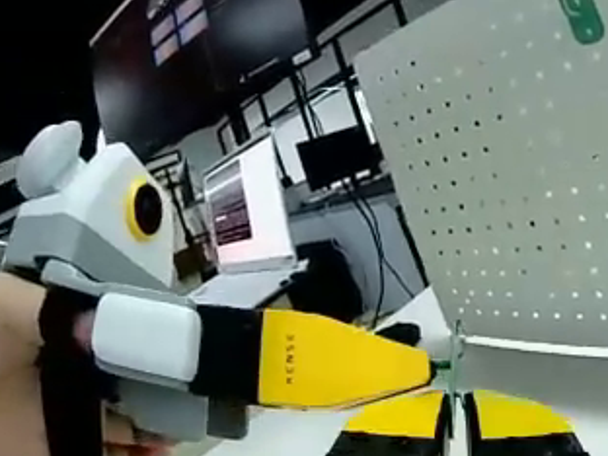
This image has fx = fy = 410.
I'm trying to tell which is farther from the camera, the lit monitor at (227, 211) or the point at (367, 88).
The lit monitor at (227, 211).

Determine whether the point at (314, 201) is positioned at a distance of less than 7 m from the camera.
Yes.

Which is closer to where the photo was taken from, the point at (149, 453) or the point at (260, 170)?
The point at (149, 453).

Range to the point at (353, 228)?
Approx. 2.564 m.

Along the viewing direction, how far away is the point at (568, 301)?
Approx. 0.329 m.

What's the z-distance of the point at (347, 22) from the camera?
Approx. 4.283 m.

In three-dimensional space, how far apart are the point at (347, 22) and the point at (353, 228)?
Approx. 2.891 m.

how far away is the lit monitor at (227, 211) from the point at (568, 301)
Approx. 0.718 m.

